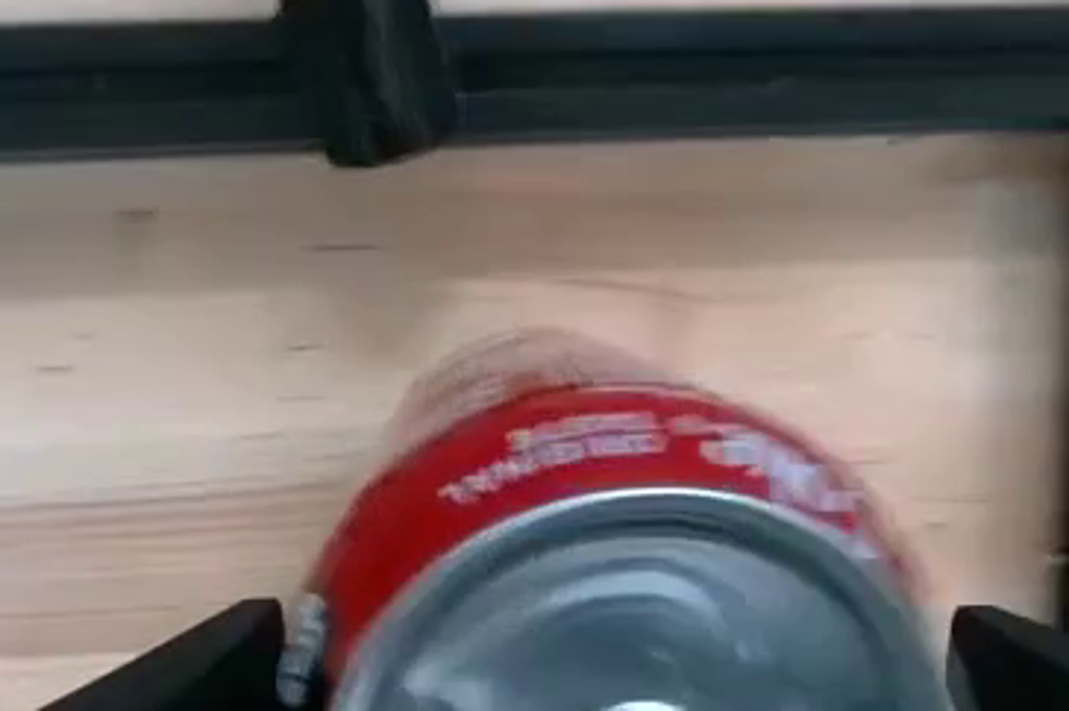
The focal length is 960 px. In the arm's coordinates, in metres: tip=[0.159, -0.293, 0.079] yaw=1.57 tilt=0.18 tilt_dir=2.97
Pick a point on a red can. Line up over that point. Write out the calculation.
Red can: at (606, 694)
Spot straight below the gripper: (644, 637)
Error right in the picture ≈ -0.006 m
Error up in the picture ≈ 0.002 m
Picture right, in the arm's axes = (cos(yaw), sin(yaw)) = (cos(1.57), sin(1.57)) = (0.001, 1.000)
Picture up, in the arm's axes = (-sin(yaw), cos(yaw)) = (-1.000, 0.001)
Move = error right * picture right + error up * picture up = -0.006 * (0.001, 1.000) + 0.002 * (-1.000, 0.001) = (-0.002, -0.006) m
Target = tip + move = (0.159, -0.293) + (-0.002, -0.006) = (0.157, -0.299) m
Distance to move = sqrt((-0.002)^2 + (-0.006)^2) = 0.006 m
Lined up before moving (within 0.02 m)? 0.006 < 0.02, so yes
